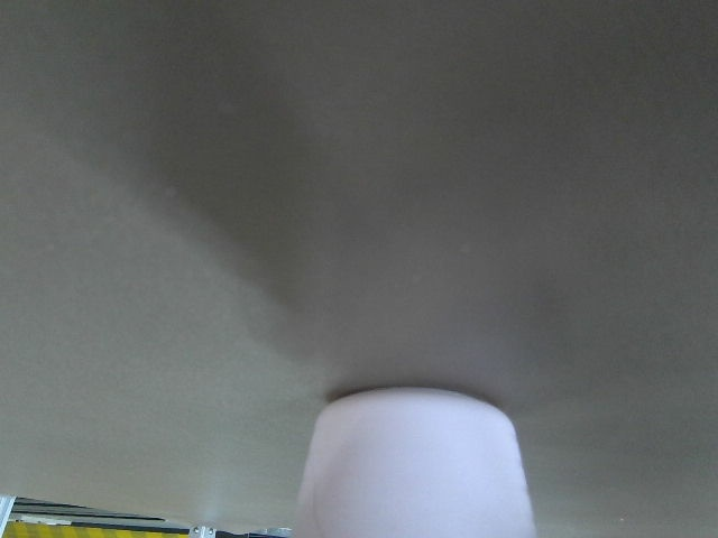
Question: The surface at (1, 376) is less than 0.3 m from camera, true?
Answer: yes

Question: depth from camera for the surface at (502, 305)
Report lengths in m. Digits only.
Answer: 0.093

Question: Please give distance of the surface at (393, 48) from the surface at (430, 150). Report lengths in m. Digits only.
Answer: 0.014

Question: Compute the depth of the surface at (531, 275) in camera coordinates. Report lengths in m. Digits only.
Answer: 0.083

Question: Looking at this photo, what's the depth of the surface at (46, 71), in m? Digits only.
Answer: 0.054

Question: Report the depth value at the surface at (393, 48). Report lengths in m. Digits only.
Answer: 0.049

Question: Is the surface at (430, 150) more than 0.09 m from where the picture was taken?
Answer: no

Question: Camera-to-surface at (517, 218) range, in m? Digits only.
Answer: 0.070

